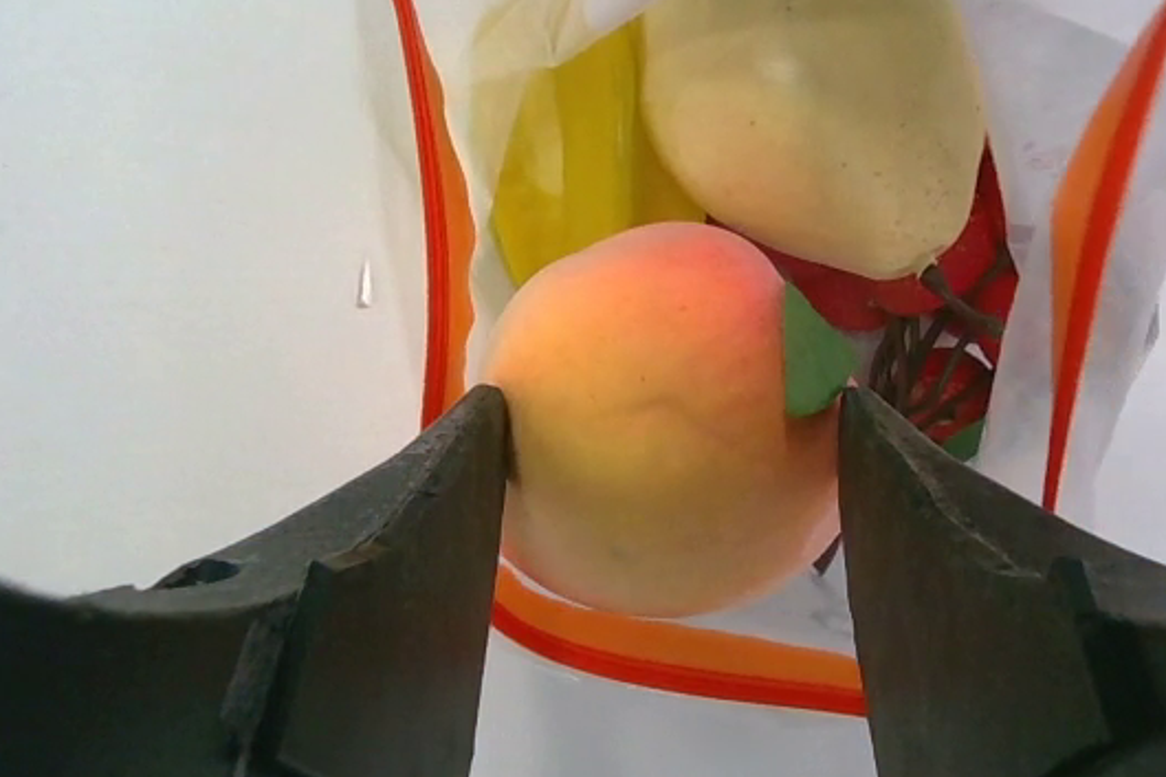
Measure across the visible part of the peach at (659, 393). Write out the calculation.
Physical size ≈ 6.6 cm
Edge pixels: (641, 228), (684, 615)
Size in the image = √((684 - 641)² + (615 - 228)²) = 389 px
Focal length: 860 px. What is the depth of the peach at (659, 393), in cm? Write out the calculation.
Depth = focal length × physical size / size in the image = 860 × 6.6 / 389 = 14.6 cm
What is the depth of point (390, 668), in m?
0.080
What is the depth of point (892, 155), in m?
0.173
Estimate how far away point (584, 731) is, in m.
0.222
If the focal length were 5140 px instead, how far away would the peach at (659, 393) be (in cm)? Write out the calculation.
Depth = focal length × physical size / size in the image = 5140 × 6.6 / 389 = 87.2 cm
